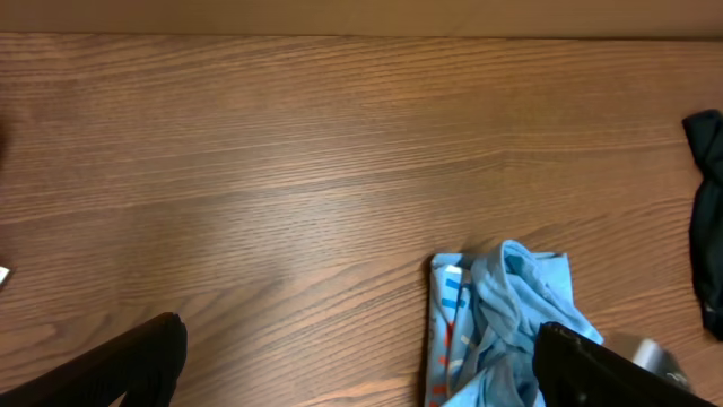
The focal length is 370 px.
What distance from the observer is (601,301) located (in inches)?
19.21

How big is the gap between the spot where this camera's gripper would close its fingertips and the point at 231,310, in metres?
0.287

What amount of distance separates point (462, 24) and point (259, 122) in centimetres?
26.4

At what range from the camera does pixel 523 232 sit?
462mm

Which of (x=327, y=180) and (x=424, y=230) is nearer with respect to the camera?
(x=327, y=180)

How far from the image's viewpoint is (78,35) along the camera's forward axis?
334 millimetres

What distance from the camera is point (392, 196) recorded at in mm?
413

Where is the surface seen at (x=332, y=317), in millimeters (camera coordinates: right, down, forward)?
(-31, 114, 374)

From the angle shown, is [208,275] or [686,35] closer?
[208,275]

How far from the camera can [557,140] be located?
0.501 metres

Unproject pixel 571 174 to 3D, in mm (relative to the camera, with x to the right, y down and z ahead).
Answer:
(286, -41, 501)

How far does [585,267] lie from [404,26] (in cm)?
38.6

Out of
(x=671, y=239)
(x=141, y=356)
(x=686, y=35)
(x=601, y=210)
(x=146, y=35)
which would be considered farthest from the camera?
(x=686, y=35)

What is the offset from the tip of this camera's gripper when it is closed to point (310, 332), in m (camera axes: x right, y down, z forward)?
(-0.051, 0.094, 0.270)

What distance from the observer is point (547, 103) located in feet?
1.651

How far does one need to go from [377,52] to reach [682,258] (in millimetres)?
546

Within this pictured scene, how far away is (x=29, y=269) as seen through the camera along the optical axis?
0.990 feet

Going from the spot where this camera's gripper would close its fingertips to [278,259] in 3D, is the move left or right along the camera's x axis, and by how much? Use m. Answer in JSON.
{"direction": "left", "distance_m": 0.083}

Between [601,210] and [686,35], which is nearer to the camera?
[601,210]

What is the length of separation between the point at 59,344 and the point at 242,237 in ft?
0.551

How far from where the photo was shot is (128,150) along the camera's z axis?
336mm

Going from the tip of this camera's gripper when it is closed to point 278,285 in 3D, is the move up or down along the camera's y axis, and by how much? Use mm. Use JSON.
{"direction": "down", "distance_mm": 46}

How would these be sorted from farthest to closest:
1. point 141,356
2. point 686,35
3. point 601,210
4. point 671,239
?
1. point 686,35
2. point 671,239
3. point 601,210
4. point 141,356

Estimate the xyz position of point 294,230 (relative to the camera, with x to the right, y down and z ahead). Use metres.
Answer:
(-0.069, 0.026, 0.374)

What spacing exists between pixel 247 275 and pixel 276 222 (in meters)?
0.058

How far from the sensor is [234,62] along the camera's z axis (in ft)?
1.236

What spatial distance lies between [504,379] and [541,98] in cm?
36.6
